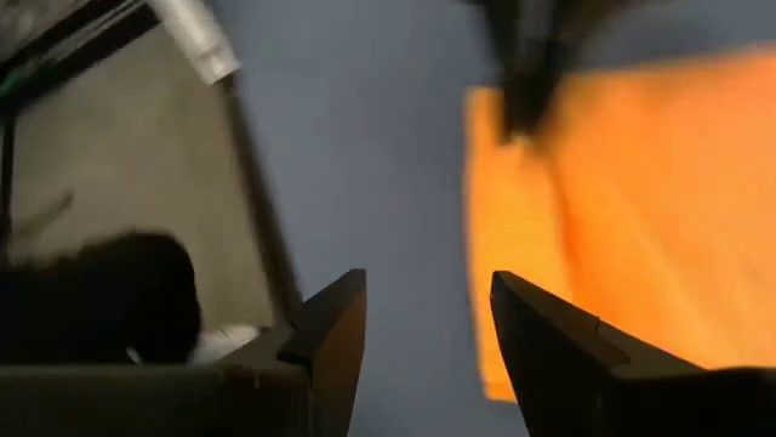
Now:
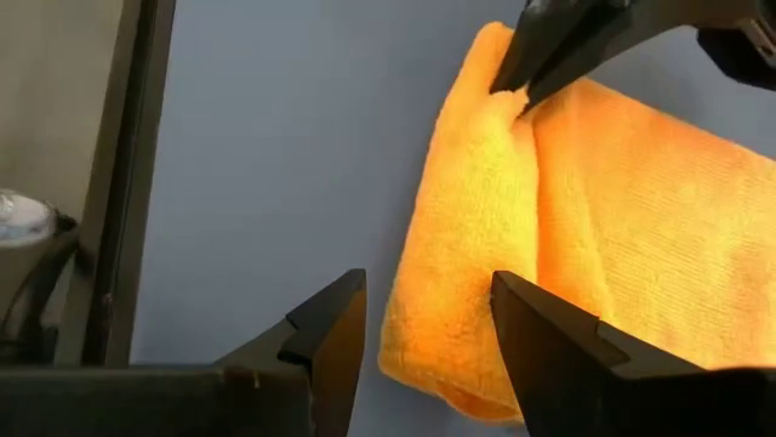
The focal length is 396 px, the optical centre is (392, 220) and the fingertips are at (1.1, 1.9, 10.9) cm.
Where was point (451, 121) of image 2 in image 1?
[474, 182]
